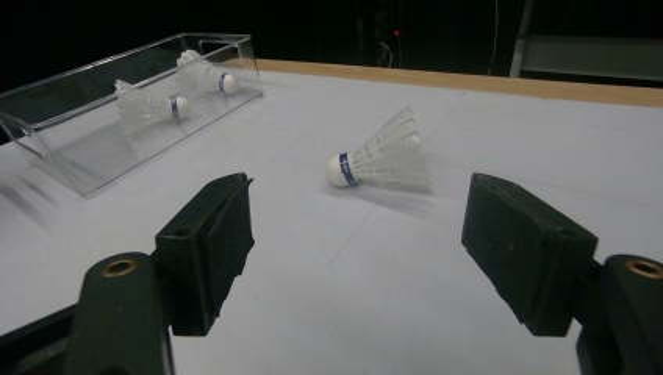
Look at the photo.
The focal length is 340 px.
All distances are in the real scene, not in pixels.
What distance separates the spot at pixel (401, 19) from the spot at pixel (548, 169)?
169.1 cm

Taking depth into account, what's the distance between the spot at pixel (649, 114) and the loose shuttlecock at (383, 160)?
Roughly 25.0 cm.

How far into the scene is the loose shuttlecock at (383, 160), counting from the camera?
24.2 cm.

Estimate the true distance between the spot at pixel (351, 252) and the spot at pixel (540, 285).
The distance is about 15.1 cm.

